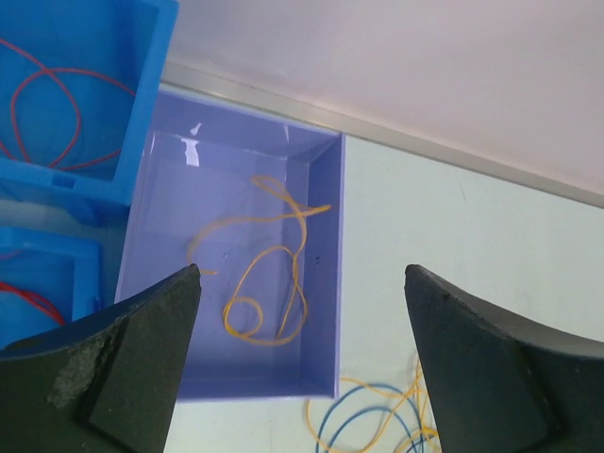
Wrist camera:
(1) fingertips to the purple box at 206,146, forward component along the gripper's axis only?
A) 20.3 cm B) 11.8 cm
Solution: A
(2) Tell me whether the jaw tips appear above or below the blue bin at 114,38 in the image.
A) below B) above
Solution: A
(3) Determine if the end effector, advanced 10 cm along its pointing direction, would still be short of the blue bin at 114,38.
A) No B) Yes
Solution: B
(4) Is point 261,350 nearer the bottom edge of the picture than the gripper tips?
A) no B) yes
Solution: B
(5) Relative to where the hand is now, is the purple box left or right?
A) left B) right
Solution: A
